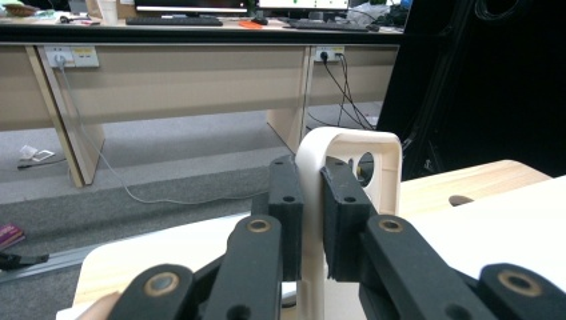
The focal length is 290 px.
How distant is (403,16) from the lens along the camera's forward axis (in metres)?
1.725

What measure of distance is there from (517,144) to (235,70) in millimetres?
1272

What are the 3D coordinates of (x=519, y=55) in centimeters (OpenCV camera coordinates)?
(87.3, -38.7, 105.8)

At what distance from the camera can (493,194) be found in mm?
509

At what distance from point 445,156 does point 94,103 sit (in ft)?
5.562

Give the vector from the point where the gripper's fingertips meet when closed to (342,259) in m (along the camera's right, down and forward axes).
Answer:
(0.007, 0.021, -0.031)

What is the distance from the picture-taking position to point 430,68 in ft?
4.344

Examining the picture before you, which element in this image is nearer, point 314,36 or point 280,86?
point 314,36

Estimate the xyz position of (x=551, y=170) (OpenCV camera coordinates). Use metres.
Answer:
(0.959, 0.035, 1.024)

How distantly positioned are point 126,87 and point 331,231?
1.513 m

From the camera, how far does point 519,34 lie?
104.7 centimetres

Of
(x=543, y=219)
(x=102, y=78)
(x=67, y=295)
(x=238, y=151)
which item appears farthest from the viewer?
(x=238, y=151)

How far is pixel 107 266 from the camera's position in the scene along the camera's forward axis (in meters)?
0.339

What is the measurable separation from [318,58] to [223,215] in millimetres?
954

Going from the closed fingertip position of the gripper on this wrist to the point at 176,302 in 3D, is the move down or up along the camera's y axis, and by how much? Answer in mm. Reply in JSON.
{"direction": "down", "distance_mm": 18}

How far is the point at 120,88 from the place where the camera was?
134.4 centimetres

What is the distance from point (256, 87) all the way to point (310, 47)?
0.349m

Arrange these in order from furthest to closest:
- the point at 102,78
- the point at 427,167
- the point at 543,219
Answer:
the point at 427,167
the point at 102,78
the point at 543,219

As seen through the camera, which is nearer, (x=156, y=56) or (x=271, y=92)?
(x=156, y=56)

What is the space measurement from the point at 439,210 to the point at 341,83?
1331 millimetres

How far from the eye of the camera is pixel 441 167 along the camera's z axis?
1426 millimetres

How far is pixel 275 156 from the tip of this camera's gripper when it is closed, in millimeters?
1771

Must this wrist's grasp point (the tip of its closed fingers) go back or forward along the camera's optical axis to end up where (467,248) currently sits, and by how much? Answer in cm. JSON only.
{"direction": "forward", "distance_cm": 25.3}

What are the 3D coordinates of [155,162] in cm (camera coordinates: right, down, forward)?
(-77.1, 1.0, 175.2)

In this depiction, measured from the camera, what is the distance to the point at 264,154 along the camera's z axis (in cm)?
191.0

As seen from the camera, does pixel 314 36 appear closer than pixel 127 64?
Yes

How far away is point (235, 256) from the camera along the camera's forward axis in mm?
61
